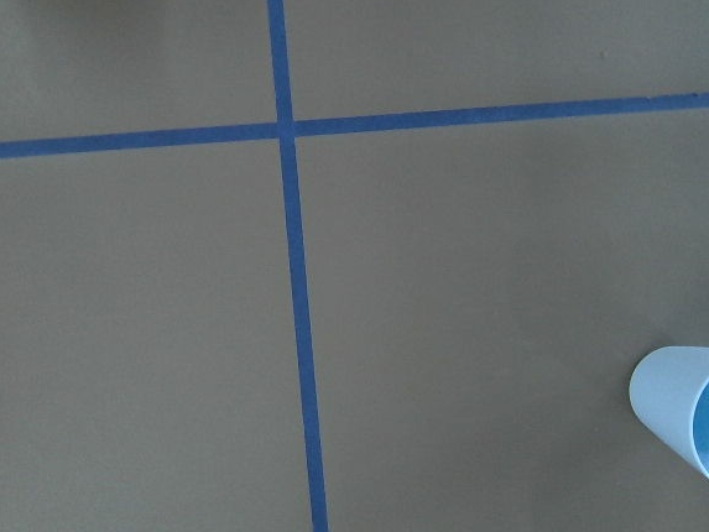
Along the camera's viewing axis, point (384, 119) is 0.365 meters out.
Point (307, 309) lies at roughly 0.367 meters from the camera.
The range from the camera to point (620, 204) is 0.374 meters.
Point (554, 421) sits 0.376 meters from the camera.
